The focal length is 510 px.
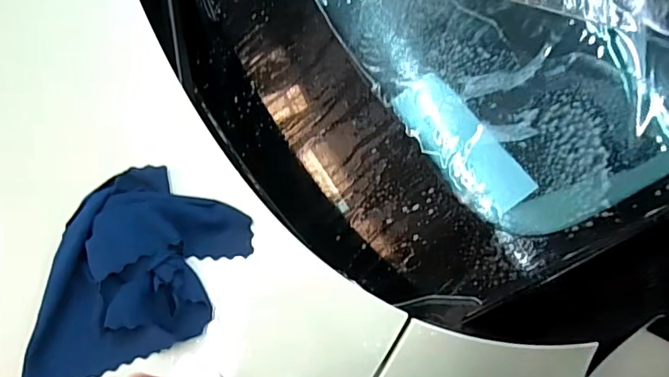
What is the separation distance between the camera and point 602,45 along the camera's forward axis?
1.267 feet

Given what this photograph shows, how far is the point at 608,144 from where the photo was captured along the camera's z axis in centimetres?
38.8

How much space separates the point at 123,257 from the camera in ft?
1.386

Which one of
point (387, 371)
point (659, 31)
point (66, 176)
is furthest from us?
point (66, 176)

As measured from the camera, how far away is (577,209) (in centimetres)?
39.8

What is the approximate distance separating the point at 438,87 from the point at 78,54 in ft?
6.600

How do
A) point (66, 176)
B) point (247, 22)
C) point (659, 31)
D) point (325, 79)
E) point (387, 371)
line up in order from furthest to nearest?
point (66, 176) → point (247, 22) → point (325, 79) → point (387, 371) → point (659, 31)

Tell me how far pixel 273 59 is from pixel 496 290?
0.306 meters

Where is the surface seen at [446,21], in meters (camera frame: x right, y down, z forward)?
(0.094, -0.141, 0.435)

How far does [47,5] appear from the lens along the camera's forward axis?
6.455 feet

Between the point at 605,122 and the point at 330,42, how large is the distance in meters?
0.241

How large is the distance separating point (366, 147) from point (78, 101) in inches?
76.17

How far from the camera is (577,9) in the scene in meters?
0.389

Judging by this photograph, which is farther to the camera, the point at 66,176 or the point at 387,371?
the point at 66,176

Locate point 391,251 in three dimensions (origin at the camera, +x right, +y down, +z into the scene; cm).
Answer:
(5.1, 5.8, 46.9)

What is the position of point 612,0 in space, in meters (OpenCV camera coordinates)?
(0.199, -0.135, 0.379)

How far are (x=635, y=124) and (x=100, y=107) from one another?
2.111 meters

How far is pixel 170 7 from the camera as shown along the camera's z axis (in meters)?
0.558

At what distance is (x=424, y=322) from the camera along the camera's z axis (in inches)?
17.15

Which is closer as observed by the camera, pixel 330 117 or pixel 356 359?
pixel 356 359

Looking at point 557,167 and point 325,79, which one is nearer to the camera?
point 557,167

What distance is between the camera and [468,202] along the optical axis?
0.432m

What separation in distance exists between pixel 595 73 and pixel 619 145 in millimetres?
56
